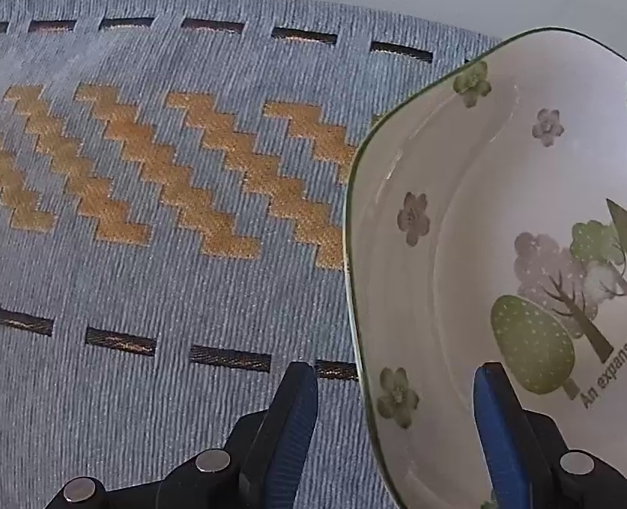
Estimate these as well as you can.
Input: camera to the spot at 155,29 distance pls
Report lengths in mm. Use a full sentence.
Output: Measured from the camera, the spot at 155,29 is 167 mm away.
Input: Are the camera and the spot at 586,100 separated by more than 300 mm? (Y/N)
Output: N
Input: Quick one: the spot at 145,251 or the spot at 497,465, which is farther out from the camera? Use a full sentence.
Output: When the spot at 497,465 and the spot at 145,251 are compared by camera distance, the farther is the spot at 145,251.
